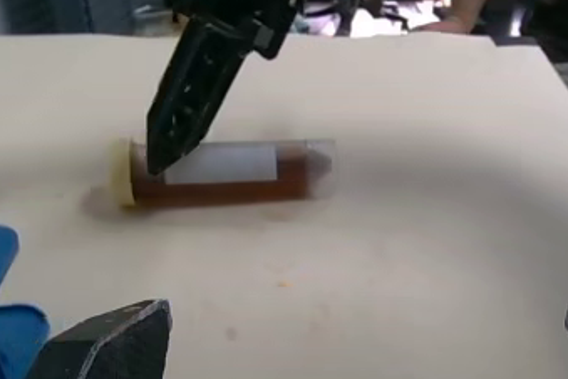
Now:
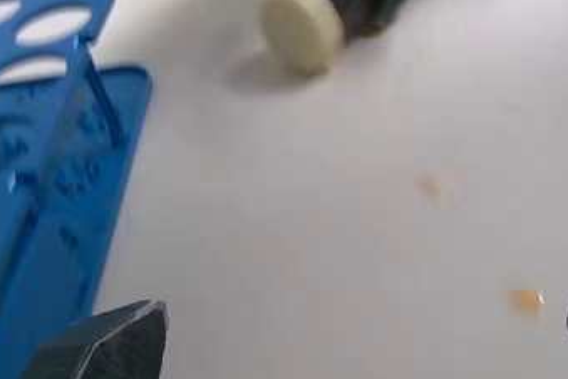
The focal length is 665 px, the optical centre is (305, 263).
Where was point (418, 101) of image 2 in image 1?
[318, 368]
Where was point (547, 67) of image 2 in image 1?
[439, 337]
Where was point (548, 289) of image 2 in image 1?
out of view
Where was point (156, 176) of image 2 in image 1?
out of view
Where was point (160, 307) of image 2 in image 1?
on the gripper
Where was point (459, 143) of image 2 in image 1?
out of view
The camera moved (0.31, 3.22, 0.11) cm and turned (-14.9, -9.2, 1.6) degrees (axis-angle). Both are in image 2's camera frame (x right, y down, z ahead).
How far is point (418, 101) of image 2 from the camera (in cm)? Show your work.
Match in image 1: (318, 368)
Lens distortion: small
Corrected for the turn = (318, 368) rotated by (14.9, 9.2, -1.6) degrees = (427, 192)
Shift in y = 192 - 101 = 91 px
Pixels from centre = 192 - 263 = -71 px
Depth = (focal length * move down - pixels from centre * move ahead) / shift = (665 * 3.22 - (-71) * 0.11) / 91 = (2141.3 - (-7.81)) / 91 = 2149.11 / 91 = 23.6 cm
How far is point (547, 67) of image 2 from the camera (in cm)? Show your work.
Match in image 1: (439, 337)
Lens distortion: small
Corrected for the turn = (439, 337) rotated by (14.9, 9.2, -1.6) degrees = (556, 156)
Shift in y = 156 - 67 = 89 px
Pixels from centre = 156 - 263 = -107 px
Depth = (focal length * move down - pixels from centre * move ahead) / shift = (665 * 3.22 - (-107) * 0.11) / 89 = (2141.3 - (-11.77)) / 89 = 2153.07 / 89 = 24.2 cm
